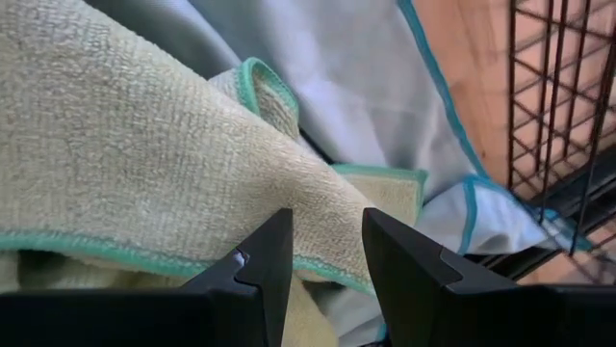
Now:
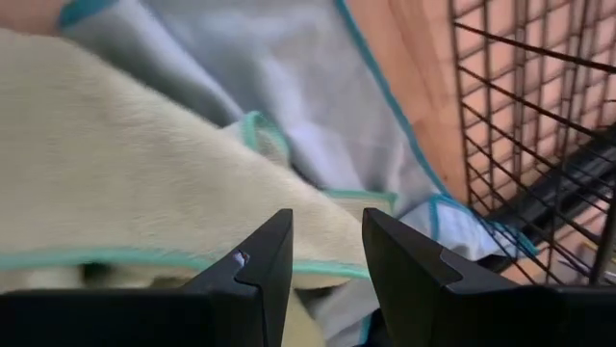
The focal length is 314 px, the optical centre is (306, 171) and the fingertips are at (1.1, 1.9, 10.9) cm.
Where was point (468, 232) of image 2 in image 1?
[508, 219]
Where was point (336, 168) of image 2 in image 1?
[355, 137]
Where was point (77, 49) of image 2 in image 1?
out of view
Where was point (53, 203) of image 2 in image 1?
out of view
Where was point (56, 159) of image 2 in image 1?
out of view
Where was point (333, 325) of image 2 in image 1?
[347, 321]
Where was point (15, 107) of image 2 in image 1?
out of view
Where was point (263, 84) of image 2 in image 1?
[267, 24]
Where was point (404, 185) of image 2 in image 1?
[437, 161]
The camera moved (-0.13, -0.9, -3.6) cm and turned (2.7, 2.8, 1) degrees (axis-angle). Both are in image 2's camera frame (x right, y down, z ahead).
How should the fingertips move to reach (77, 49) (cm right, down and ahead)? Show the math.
In image 1: out of view, so can't triangulate
Estimated depth ≈ 11.3 cm
Right of the camera ≈ -8.4 cm
Down from the camera ≈ -4.4 cm
From the fingertips = (right, down, depth) − fingertips = (-8.4, -4.4, 11.3) − (1.1, 1.9, 10.9) = (-9.5, -6.3, 0.4) cm
Would the fingertips close on that exact spot? no
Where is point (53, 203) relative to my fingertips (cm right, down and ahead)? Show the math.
In image 1: out of view, so can't triangulate
Estimated depth ≈ 10.5 cm
Right of the camera = (x − centre x) × depth ÷ focal length = (53 − 306) × 10.5 ÷ 314 = -8.5 cm
Down from the camera = (y − centre y) × depth ÷ focal length = (203 − 171) × 10.5 ÷ 314 = 1.1 cm
From the fingertips = (right, down, depth) − fingertips = (-8.5, 1.1, 10.5) − (1.1, 1.9, 10.9) = (-9.6, -0.8, -0.4) cm
Would the fingertips close on that exact spot? no
